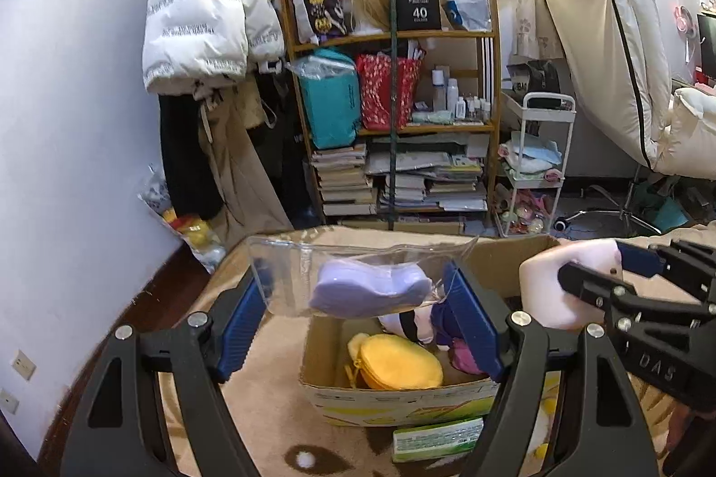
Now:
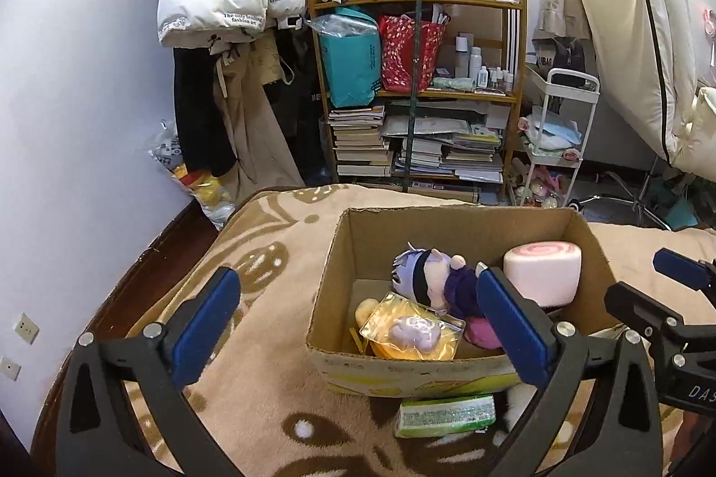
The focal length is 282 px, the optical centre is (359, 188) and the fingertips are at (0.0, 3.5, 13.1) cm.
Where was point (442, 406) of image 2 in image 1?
[434, 431]
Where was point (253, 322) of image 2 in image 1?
[250, 363]
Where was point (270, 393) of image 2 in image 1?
[270, 428]
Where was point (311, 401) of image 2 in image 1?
[310, 434]
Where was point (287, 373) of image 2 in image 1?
[285, 409]
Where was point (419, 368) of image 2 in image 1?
[405, 396]
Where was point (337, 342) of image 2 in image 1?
[330, 377]
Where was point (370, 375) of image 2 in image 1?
[361, 406]
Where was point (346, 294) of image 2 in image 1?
[336, 332]
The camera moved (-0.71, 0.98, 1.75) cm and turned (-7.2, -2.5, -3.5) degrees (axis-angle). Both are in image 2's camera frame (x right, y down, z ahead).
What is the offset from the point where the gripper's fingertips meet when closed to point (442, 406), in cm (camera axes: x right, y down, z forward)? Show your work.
Same point in image 1: (434, 431)
Lens distortion: too large to triangulate
Estimated depth ≈ 15.7 cm
Right of the camera ≈ 6.3 cm
Down from the camera ≈ 16.4 cm
From the fingertips = (right, down, depth) - fingertips = (6.3, 16.4, 15.7) - (0.0, 3.5, 13.1) = (6.3, 12.9, 2.6) cm
Between the fingers? no
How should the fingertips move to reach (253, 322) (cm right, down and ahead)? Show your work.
Same point in image 1: (250, 363)
Lens distortion: too large to triangulate
Estimated depth ≈ 27.9 cm
Right of the camera ≈ -12.1 cm
Down from the camera ≈ 15.3 cm
From the fingertips = (right, down, depth) - fingertips = (-12.1, 15.3, 27.9) - (0.0, 3.5, 13.1) = (-12.1, 11.8, 14.8) cm
Between the fingers? no
